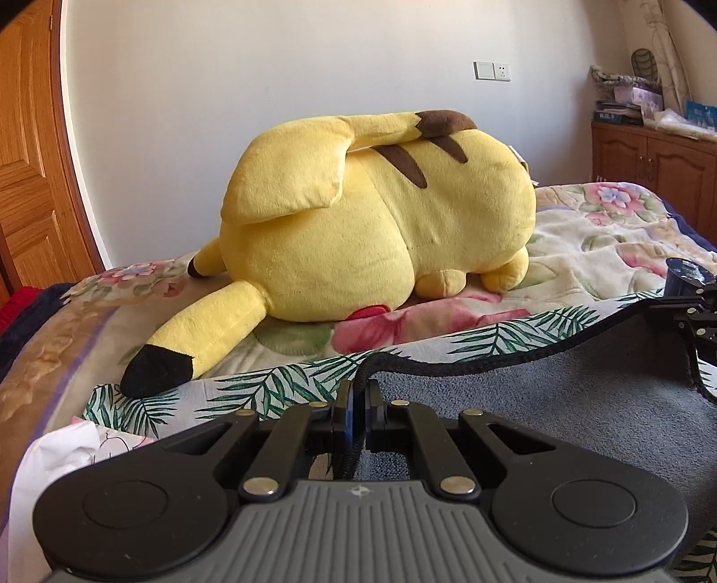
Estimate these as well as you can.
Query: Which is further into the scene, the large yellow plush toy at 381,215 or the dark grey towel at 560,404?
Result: the large yellow plush toy
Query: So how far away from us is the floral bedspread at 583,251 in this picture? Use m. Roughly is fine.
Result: 0.43 m
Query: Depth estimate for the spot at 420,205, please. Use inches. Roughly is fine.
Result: 13 in
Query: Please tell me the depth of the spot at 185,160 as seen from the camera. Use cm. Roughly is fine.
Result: 115 cm
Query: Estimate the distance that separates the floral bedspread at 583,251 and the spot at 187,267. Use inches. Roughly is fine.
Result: 25 in
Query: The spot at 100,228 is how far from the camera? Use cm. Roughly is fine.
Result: 121 cm
